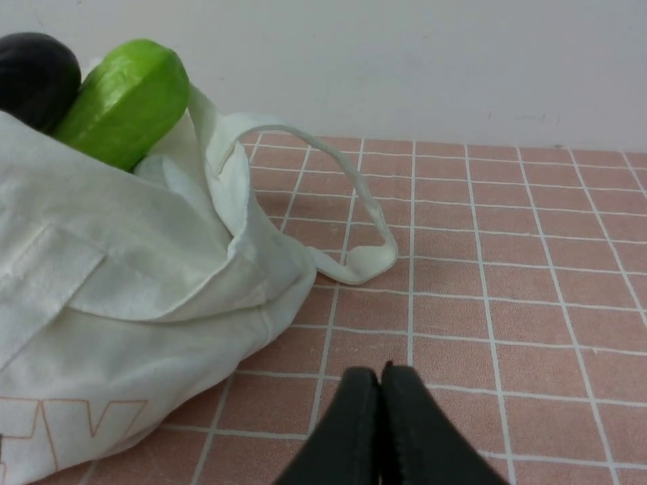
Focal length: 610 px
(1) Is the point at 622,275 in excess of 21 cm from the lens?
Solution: yes
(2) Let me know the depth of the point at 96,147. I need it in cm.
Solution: 30.0 cm
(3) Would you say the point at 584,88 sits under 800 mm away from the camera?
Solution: yes
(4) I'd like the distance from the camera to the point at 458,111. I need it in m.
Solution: 0.543 m
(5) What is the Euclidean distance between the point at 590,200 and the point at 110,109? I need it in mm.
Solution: 368 mm
